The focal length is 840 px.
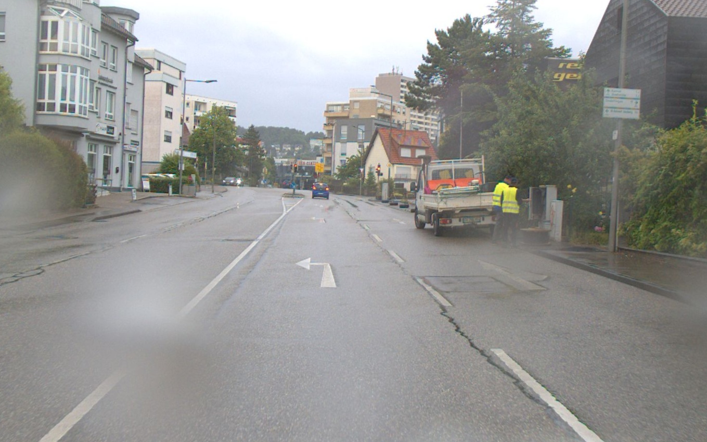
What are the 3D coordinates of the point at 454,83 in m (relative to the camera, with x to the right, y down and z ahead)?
(5.80, -7.51, 47.82)

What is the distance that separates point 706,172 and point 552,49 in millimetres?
27864

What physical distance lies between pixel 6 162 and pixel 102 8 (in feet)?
65.4

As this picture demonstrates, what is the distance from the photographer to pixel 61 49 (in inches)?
1712

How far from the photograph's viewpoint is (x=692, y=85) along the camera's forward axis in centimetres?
2813

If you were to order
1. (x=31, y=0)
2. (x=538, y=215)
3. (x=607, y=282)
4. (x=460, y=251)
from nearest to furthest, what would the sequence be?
(x=607, y=282) < (x=460, y=251) < (x=538, y=215) < (x=31, y=0)

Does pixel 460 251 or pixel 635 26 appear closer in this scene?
pixel 460 251

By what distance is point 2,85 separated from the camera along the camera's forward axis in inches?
1488

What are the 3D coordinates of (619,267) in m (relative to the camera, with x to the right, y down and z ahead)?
(4.68, 0.78, 14.84)

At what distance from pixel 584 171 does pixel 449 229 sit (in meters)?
4.24

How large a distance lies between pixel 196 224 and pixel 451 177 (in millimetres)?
9127

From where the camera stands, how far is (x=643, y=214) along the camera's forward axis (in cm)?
1850

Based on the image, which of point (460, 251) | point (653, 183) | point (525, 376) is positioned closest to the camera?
point (525, 376)

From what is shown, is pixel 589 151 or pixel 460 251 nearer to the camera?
pixel 460 251

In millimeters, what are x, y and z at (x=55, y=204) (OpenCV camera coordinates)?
(-11308, -588, 31778)

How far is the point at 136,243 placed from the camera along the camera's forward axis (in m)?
20.2

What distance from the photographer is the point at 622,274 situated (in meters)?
14.1

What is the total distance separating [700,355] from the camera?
7.85 metres

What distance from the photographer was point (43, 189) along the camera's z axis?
30.6 m

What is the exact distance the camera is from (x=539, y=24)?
1747 inches

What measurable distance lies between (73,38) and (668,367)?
4182 cm

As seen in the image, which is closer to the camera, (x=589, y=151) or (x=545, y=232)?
(x=545, y=232)

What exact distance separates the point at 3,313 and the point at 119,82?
46.3m
